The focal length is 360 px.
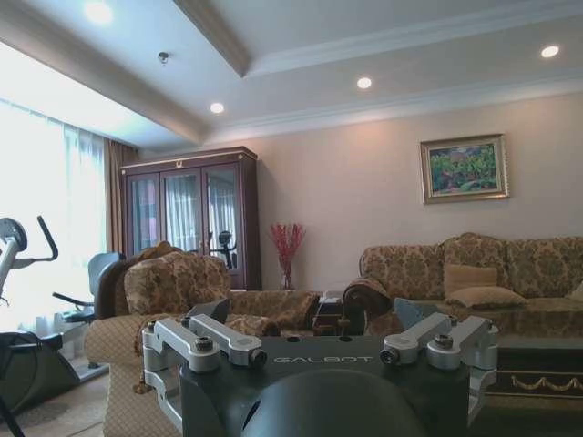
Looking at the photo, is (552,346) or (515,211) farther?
(515,211)

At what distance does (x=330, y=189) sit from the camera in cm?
385.0

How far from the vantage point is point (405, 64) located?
304.9 cm

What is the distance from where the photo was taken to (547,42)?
2834 mm

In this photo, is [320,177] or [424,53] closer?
[424,53]

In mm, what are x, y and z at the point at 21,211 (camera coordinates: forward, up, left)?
(3154, 99, 2405)

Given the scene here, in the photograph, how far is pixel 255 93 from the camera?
3450 millimetres

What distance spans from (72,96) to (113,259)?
136.5 centimetres

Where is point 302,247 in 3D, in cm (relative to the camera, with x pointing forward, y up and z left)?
(387.6, -26.1, -10.7)

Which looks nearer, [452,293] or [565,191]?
[452,293]

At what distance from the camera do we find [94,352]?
5.449 ft

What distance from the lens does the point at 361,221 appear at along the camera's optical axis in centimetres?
374.3

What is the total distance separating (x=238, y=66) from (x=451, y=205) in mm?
2378

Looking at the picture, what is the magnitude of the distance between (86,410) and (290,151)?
2.928m

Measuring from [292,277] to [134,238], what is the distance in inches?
71.67

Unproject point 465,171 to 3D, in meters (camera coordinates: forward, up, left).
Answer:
(3.505, 0.503, -1.695)

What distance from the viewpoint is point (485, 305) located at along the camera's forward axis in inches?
99.11

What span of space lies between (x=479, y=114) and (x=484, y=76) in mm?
359

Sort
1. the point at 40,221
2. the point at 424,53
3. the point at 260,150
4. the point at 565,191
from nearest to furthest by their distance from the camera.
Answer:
the point at 40,221, the point at 424,53, the point at 565,191, the point at 260,150

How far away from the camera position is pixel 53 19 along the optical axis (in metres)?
2.266

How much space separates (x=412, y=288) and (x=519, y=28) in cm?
219.6

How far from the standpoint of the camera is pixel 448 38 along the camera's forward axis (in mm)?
2686

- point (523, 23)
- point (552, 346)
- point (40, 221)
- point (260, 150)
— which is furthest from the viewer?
point (260, 150)
